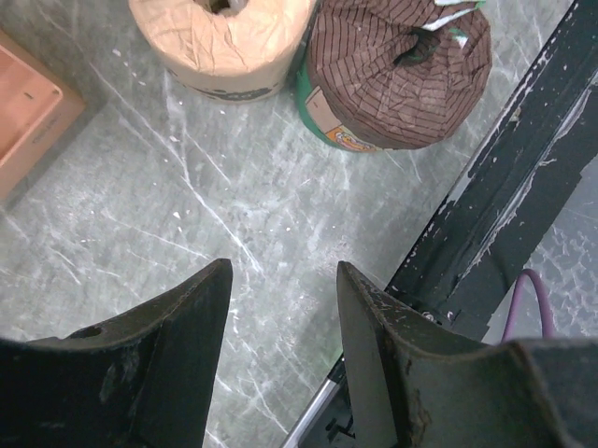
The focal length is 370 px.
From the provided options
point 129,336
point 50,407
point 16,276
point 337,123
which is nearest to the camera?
point 50,407

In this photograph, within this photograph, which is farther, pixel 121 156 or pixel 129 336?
pixel 121 156

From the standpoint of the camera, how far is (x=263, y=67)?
8.81 inches

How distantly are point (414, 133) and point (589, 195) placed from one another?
29.0 centimetres

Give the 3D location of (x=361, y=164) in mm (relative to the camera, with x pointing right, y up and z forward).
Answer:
(61, 59, 351)

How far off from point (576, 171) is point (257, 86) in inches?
13.73

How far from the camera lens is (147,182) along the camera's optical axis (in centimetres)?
32.3

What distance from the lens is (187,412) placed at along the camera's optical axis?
0.339 ft

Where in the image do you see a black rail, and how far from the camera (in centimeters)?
(505, 215), 37.7 centimeters

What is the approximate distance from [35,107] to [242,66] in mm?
202

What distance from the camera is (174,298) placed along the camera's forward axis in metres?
0.10

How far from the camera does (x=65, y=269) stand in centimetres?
32.3

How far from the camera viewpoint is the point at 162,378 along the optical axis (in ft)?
0.27

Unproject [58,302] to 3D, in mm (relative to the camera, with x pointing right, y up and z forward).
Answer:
(-215, -69, 325)

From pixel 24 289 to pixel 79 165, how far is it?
0.12 m

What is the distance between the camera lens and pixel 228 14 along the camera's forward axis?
8.77 inches

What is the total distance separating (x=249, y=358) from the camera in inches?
14.21

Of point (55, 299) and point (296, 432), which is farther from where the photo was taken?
point (296, 432)
